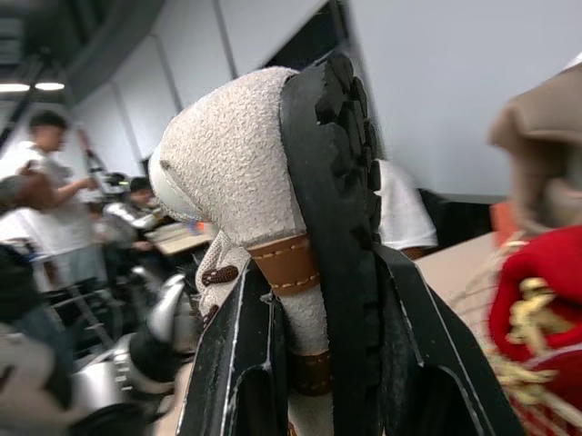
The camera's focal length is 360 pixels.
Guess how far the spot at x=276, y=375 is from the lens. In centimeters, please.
The camera is 6.2 cm from the spot at x=276, y=375.
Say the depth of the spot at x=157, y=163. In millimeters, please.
Depth: 89 mm.
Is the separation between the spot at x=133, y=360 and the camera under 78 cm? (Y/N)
Y.
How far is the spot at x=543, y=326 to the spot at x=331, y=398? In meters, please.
Just about 0.145 m.
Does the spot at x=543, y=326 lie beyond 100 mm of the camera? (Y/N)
Y.
